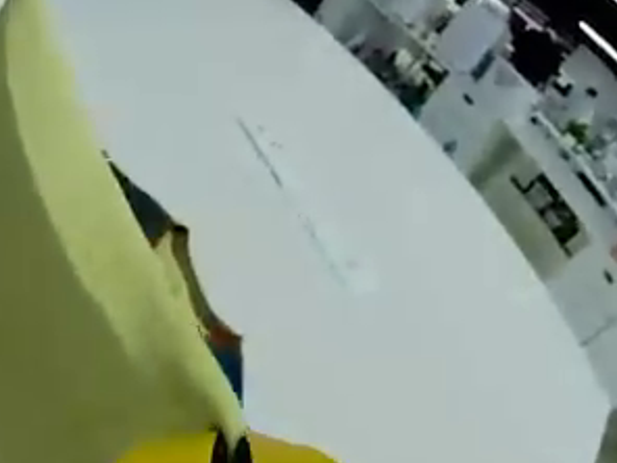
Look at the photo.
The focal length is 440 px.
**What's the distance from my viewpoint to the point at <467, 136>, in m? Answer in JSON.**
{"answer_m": 2.253}

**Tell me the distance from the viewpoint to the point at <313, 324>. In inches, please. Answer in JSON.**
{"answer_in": 16.4}

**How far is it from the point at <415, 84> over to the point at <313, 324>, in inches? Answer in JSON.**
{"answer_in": 107.6}

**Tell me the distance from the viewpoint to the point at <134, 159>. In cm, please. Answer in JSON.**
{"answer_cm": 42.6}

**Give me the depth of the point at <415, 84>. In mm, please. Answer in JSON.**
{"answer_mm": 2823}

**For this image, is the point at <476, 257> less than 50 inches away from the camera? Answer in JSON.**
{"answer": true}

